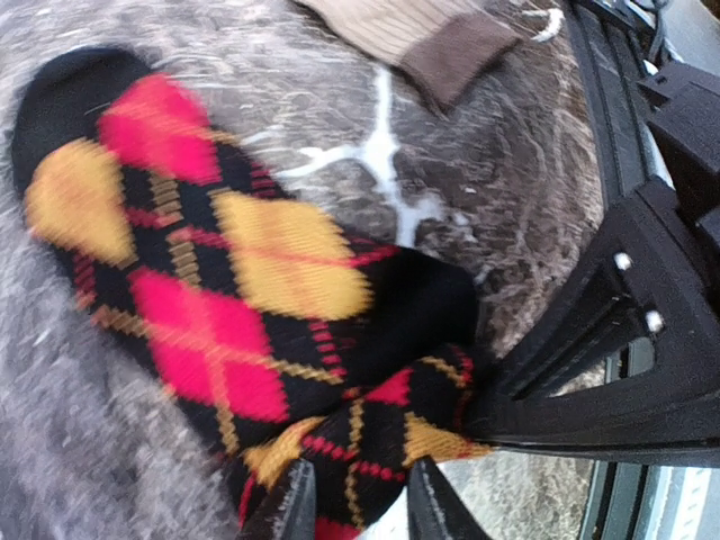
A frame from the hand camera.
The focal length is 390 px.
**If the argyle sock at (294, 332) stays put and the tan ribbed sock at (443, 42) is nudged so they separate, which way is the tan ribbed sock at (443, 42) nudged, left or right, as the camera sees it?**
Right.

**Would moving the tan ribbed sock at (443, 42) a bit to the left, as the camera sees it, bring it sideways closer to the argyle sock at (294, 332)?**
Yes.

